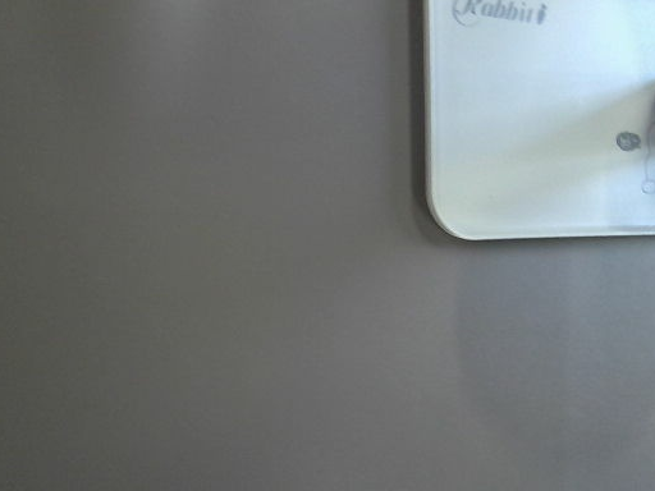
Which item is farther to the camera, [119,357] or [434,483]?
[434,483]

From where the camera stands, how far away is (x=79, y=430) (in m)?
0.333

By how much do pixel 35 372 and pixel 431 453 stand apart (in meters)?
0.270

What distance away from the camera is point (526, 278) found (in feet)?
1.535

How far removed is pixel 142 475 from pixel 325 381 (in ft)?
0.416

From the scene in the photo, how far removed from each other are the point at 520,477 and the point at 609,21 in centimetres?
38.0

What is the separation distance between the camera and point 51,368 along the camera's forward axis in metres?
0.329

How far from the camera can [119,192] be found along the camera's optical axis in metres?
0.348

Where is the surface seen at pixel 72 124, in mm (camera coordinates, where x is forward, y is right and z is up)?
(340, -146, 69)

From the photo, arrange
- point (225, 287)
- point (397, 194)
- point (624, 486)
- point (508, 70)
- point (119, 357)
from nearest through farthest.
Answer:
point (119, 357) < point (225, 287) < point (397, 194) < point (508, 70) < point (624, 486)

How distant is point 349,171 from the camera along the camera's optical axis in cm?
41.0

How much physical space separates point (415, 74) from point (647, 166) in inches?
9.37

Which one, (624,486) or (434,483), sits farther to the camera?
(624,486)

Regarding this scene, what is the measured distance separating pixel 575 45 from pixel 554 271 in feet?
0.607

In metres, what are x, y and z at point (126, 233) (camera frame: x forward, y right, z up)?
(0.349, -0.119, 0.007)

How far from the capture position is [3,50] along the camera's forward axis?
0.324 meters

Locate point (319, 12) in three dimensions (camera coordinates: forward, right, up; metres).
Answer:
(0.404, -0.006, 0.157)

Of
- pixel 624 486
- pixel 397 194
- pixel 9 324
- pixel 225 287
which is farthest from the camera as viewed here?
pixel 624 486

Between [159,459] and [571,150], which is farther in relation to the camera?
[571,150]

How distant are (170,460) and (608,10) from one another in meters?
0.487

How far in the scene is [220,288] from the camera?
0.370 metres

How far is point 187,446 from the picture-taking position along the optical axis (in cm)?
35.7

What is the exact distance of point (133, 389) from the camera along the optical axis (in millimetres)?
346
